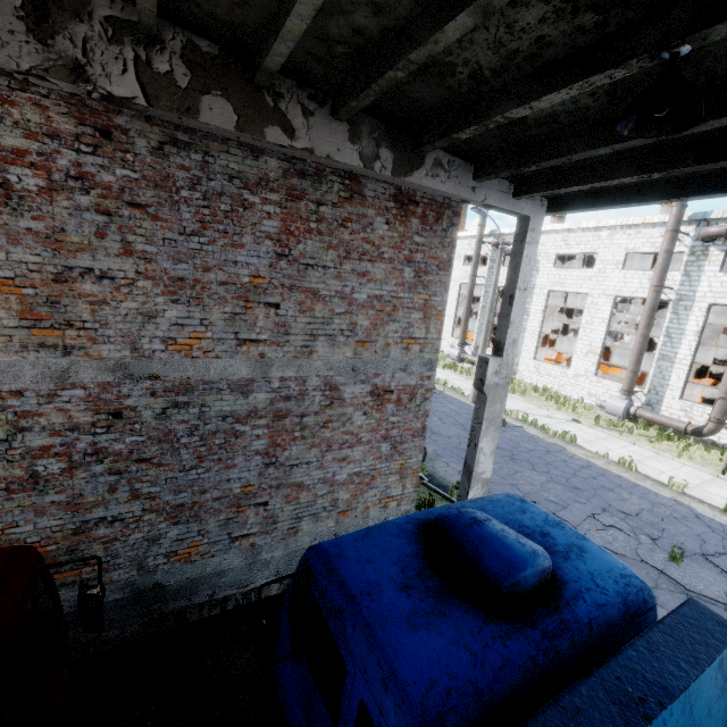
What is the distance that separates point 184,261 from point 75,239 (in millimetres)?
1180

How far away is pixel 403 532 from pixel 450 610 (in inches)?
36.2

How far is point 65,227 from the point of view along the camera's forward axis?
4.28 m

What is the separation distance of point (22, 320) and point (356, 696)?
520cm

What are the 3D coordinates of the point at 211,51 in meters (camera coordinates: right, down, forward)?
(-1.64, -3.37, 3.93)

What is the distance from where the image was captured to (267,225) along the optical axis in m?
5.34

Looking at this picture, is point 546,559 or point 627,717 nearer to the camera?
point 627,717

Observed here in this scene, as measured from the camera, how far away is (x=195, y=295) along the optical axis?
512 cm

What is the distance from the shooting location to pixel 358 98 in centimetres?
409

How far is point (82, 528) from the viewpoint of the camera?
516cm

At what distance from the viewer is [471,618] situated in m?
2.71

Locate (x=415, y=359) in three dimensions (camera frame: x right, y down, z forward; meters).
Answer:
(1.04, -0.08, 7.29)

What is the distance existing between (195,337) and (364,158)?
3464mm

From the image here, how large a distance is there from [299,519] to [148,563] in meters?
2.48

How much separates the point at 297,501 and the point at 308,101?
6267mm

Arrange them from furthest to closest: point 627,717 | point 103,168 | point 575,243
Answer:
point 575,243 → point 103,168 → point 627,717

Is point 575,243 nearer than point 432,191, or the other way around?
point 432,191

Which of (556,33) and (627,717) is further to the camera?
(556,33)

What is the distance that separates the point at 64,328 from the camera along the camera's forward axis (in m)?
4.51

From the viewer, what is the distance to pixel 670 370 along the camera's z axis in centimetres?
1981

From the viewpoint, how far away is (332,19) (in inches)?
133

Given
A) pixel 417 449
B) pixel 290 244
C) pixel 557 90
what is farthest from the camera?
pixel 417 449

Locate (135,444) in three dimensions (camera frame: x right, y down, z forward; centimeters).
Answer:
(-327, 117, 522)
